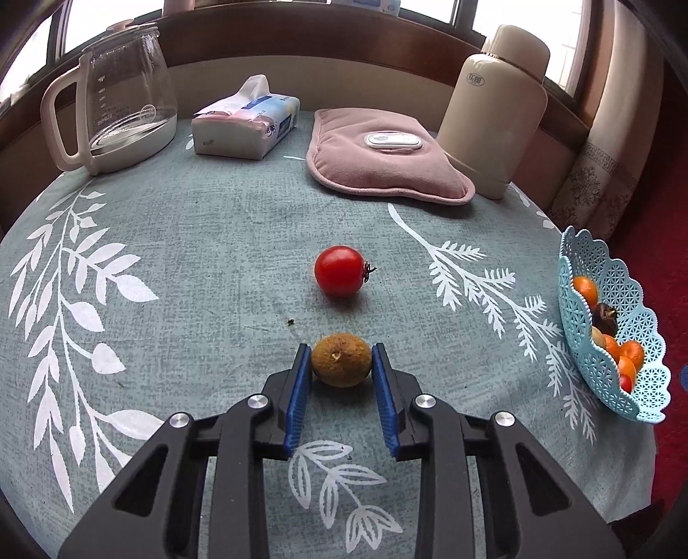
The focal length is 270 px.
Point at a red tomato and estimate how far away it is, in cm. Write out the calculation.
Position in the image: (339, 271)
Edge pixels: (319, 254), (360, 288)
Size in pixels = √((360 − 319)² + (288 − 254)²) = 53 px
True size ≈ 3.0 cm
Distance from the camera = focal length × true size ÷ size in pixels = 270 × 3.0 ÷ 53 = 15.3 cm
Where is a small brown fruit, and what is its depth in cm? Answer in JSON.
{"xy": [341, 360], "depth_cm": 10.6}
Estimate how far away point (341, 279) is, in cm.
14.5
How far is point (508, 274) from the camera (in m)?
0.20
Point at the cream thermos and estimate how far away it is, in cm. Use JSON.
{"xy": [499, 112], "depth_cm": 21.9}
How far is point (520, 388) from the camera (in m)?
0.13
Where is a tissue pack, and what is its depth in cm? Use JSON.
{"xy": [245, 120], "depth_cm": 21.7}
